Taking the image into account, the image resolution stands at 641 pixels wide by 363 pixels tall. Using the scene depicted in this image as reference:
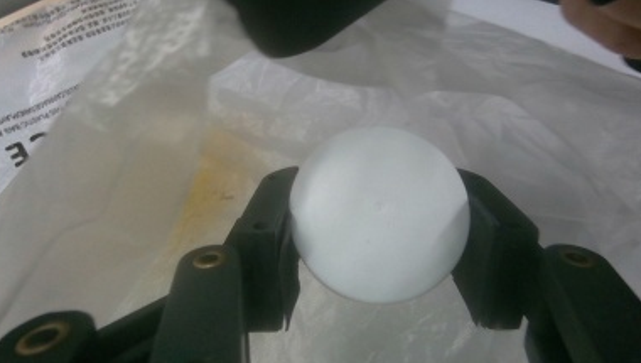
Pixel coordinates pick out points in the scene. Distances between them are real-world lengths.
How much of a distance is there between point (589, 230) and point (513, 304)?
0.18 meters

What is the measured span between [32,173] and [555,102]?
35.2cm

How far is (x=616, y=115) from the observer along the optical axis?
0.26 meters

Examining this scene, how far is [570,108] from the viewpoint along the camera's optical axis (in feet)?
0.86

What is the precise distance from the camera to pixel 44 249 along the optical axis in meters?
0.20

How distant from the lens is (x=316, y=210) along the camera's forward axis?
0.244ft

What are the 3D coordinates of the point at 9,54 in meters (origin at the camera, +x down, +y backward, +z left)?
(-0.077, -0.228, 0.189)

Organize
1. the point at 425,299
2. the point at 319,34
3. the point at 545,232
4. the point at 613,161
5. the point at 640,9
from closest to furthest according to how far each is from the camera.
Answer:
the point at 319,34
the point at 640,9
the point at 425,299
the point at 545,232
the point at 613,161

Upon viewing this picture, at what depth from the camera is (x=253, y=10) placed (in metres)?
0.06

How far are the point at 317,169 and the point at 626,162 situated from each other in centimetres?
25.6

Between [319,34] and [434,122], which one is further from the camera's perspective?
[434,122]

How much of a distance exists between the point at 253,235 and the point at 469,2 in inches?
14.26

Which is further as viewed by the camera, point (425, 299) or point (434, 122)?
point (434, 122)

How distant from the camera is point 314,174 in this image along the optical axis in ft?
0.25

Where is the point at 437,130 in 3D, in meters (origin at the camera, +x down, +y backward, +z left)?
(-0.035, -0.247, -0.080)

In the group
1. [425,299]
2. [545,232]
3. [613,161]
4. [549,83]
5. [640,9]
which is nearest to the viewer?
[640,9]

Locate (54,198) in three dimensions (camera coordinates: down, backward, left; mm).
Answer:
(9, -212, 150)

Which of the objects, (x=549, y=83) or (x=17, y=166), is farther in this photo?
(x=549, y=83)

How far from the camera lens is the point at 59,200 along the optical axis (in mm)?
212

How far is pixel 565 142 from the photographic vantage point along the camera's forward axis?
0.798ft

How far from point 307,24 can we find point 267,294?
0.172 feet

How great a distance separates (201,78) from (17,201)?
0.13 metres

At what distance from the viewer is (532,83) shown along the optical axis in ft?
0.91
